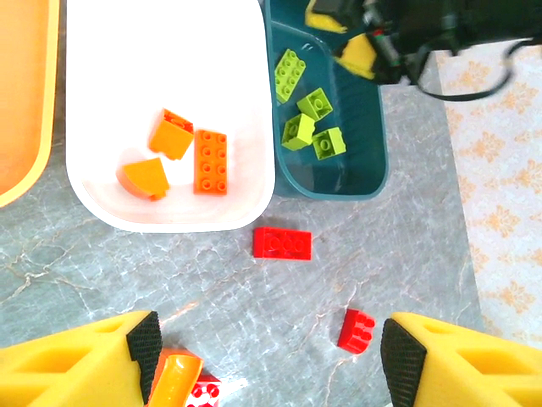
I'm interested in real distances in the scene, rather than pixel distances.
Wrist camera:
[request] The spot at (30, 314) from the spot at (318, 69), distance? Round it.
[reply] About 0.41 meters
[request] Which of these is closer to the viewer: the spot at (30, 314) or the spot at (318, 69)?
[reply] The spot at (30, 314)
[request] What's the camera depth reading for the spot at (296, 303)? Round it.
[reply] About 0.38 meters
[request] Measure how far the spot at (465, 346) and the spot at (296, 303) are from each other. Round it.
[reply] About 0.32 meters
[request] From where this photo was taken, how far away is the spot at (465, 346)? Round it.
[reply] About 0.07 meters
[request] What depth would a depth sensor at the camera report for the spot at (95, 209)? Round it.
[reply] About 0.22 meters
